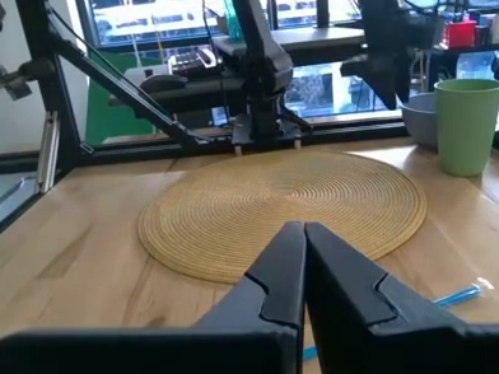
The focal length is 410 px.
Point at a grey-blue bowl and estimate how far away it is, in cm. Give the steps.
Position in the image: (420, 108)
Endpoints: (419, 94), (419, 143)
Size in the image = 143 - 94 = 49 px
Real size ~ 8.2 cm
Distance from the camera = focal length * real size / size in the image = 410 * 8.2 / 49 = 68.6 cm
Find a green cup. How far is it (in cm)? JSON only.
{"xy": [469, 97], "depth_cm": 52.1}
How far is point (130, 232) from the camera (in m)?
0.501
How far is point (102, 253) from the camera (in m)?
0.459
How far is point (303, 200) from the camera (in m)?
0.537
